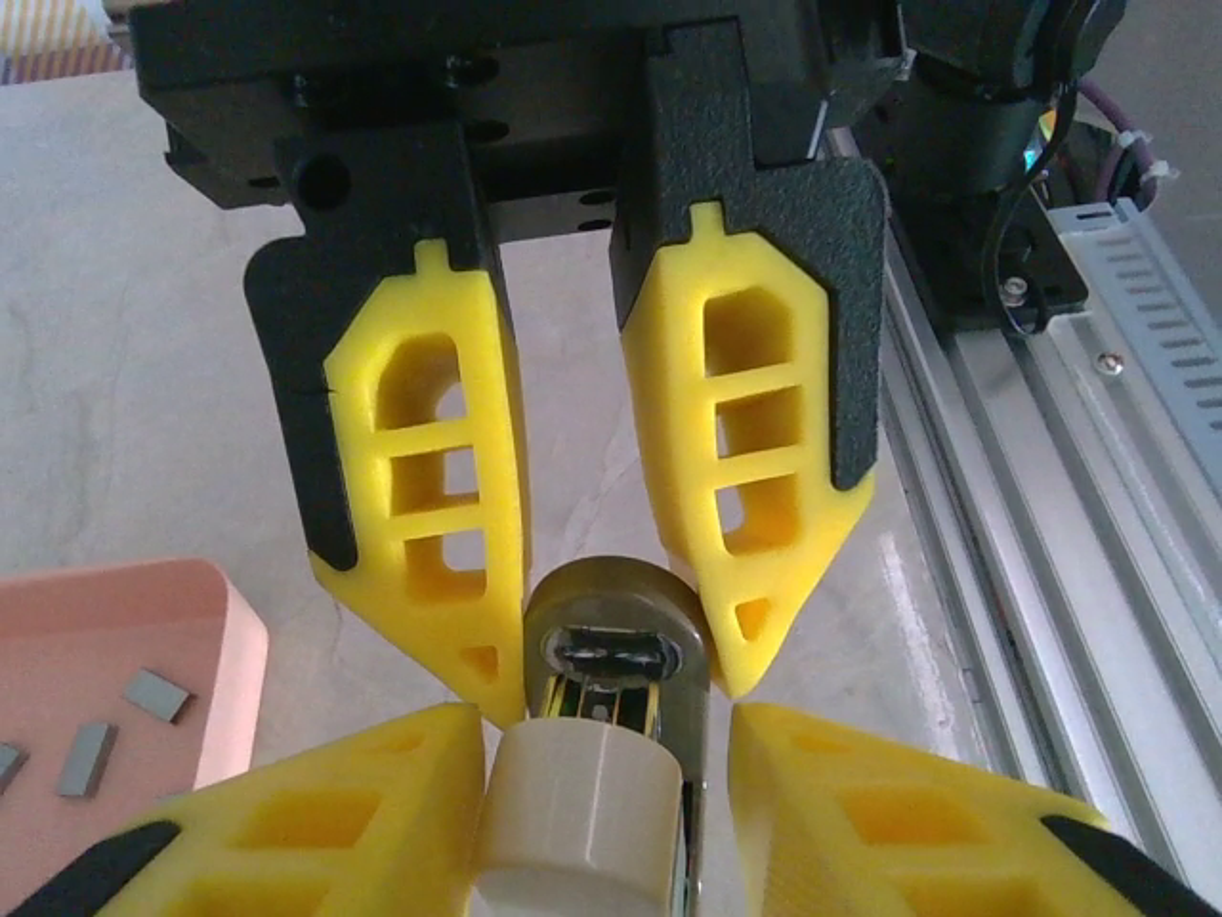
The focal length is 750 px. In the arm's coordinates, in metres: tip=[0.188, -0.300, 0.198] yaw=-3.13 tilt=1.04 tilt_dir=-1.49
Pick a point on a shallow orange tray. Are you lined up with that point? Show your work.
Shallow orange tray: at (79, 629)
Where the gripper would land if it went straight down: (606, 744)
Offset right in the picture ≈ -0.237 m
Offset up in the picture ≈ 0.091 m
Picture right, in the arm's axes = (cos(yaw), sin(yaw)) = (cos(-3.13), sin(-3.13)) = (-1.000, -0.012)
Picture up, in the arm's axes = (-sin(yaw), cos(yaw)) = (0.012, -1.000)
Move = offset right × picture right + offset up × picture up = -0.237 × (-1.000, -0.012) + 0.091 × (0.012, -1.000) = (0.238, -0.088) m
Goal = tip + move = (0.188, -0.300) + (0.238, -0.088) = (0.426, -0.388) m
Distance to move = √(0.238² + (-0.088)²) = 0.254 m
Lined up (within 0.02 m)? 0.254 ≥ 0.02, so no
